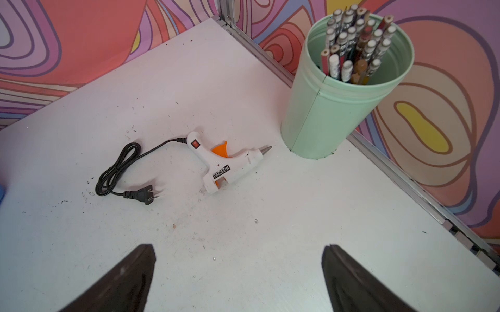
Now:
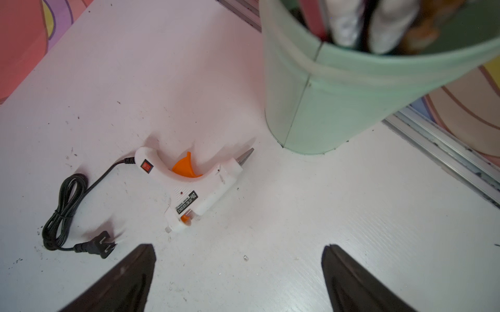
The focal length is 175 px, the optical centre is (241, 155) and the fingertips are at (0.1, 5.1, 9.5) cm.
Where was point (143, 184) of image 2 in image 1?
[185, 159]
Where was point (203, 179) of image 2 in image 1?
[235, 158]
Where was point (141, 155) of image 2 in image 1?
[192, 136]
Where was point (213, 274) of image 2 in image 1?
[230, 230]
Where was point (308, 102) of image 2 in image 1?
[316, 104]
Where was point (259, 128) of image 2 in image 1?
[275, 136]
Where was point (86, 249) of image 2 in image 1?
[133, 195]
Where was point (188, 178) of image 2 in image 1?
[223, 157]
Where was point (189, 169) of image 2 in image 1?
[224, 152]
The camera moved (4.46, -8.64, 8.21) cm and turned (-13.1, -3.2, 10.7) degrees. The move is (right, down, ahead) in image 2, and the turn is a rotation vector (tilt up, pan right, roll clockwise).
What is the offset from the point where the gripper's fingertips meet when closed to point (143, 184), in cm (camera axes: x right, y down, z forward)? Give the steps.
In image 1: (185, 159)
Lens distortion: small
With the camera's turn undone = (185, 159) rotated by (13.1, 3.2, -10.7) degrees = (193, 129)
Parallax in y = 129 - 184 = -55 px
Pixels from centre = 129 - 155 = -26 px
Depth = (focal length × move down - pixels from centre × move ahead) / parallax = (175 × (-8.64) - (-26) × 8.21) / (-55) = (-1512 - (-213.46)) / (-55) = -1298.54 / (-55) = 23.6 cm
Right of the camera ≈ -13.2 cm
Down from the camera ≈ 3.6 cm
From the fingertips = (right, down, depth) - fingertips = (-13.2, 3.6, 23.6) - (0.1, 5.1, 9.5) = (-13.3, -1.5, 14.1) cm
If I closed now, would that point be between the fingertips? no
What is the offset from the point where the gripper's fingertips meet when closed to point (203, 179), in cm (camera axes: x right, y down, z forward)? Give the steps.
In image 1: (235, 158)
Lens distortion: small
With the camera's turn undone = (235, 158) rotated by (13.1, 3.2, -10.7) degrees = (242, 118)
Parallax in y = 118 - 179 = -61 px
Pixels from centre = 118 - 155 = -37 px
Depth = (focal length × move down - pixels from centre × move ahead) / parallax = (175 × (-8.64) - (-37) × 8.21) / (-61) = (-1512 - (-303.77)) / (-61) = -1208.23 / (-61) = 19.8 cm
Right of the camera ≈ -4.3 cm
Down from the camera ≈ 2.5 cm
From the fingertips = (right, down, depth) - fingertips = (-4.3, 2.5, 19.8) - (0.1, 5.1, 9.5) = (-4.4, -2.6, 10.3) cm
If I closed now, would that point be between the fingertips? no
